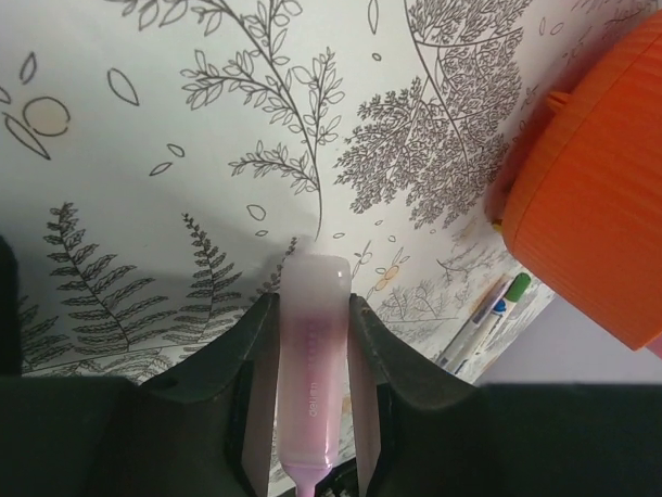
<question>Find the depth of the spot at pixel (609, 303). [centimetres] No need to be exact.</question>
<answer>19cm.</answer>
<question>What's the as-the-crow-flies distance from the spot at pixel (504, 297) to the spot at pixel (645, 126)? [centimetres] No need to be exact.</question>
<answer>27cm.</answer>
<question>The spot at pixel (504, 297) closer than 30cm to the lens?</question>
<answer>No.</answer>
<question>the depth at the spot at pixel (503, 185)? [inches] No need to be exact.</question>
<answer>9in.</answer>
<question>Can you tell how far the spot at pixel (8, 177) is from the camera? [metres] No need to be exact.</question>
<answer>0.07m.</answer>
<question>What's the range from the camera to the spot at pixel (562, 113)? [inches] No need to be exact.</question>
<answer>7in.</answer>
